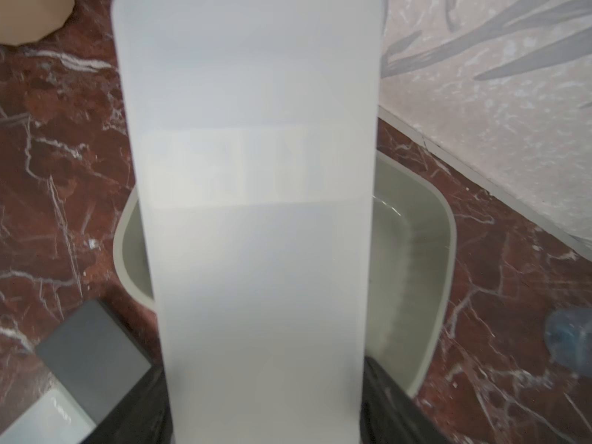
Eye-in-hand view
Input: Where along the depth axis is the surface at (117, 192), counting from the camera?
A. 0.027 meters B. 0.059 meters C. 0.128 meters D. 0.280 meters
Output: D. 0.280 meters
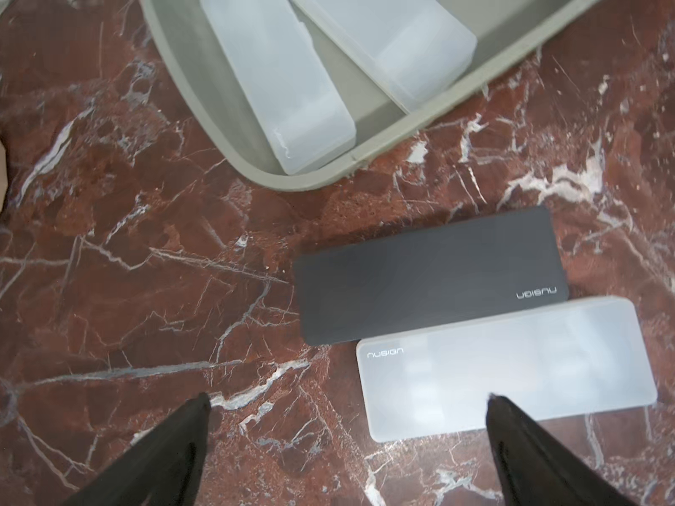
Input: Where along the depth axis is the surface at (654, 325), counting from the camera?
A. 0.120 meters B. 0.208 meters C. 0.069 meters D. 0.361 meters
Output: B. 0.208 meters
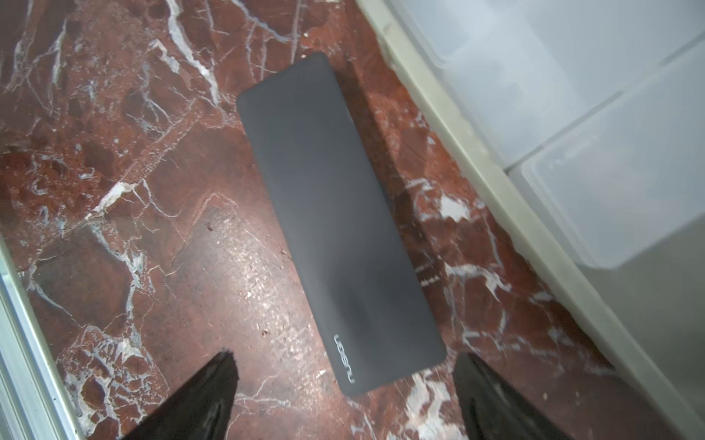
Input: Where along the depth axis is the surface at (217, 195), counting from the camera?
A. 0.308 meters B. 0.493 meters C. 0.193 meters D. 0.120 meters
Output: C. 0.193 meters
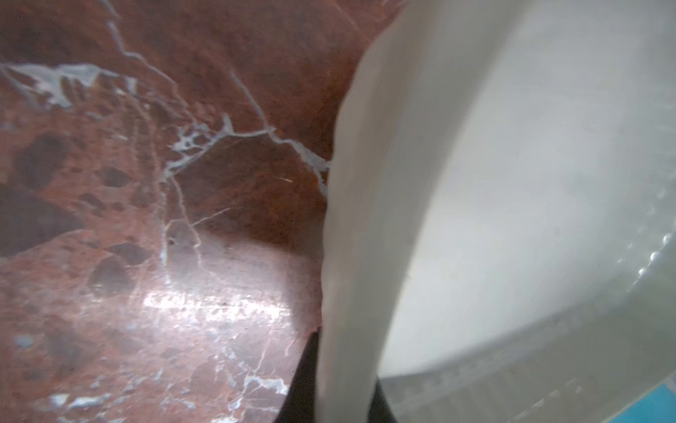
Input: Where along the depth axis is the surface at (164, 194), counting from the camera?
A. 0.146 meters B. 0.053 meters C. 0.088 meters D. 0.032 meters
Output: C. 0.088 meters
